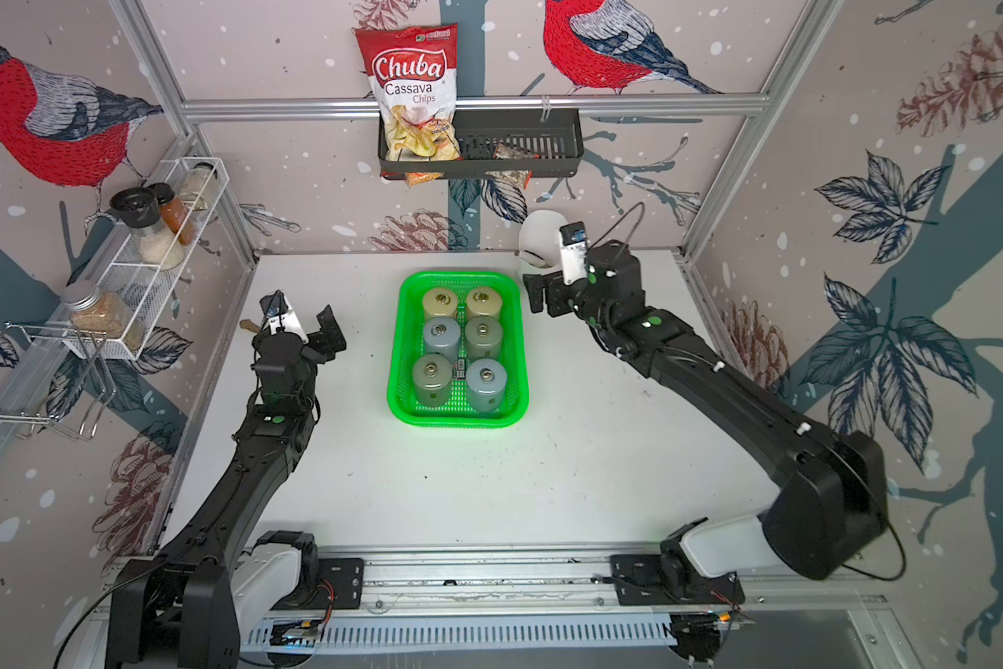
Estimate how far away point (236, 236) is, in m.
1.195
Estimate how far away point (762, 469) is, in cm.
47.4
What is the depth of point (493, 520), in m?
0.826
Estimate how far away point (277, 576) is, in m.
0.584
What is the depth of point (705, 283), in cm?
121.2
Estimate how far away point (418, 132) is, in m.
0.870
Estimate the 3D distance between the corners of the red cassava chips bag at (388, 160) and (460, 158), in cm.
14.1
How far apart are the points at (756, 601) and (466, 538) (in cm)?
46.6
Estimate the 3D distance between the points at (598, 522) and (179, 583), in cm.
66.8
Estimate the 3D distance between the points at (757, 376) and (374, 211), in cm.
97.3
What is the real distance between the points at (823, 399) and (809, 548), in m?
0.544
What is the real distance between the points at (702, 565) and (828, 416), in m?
0.424
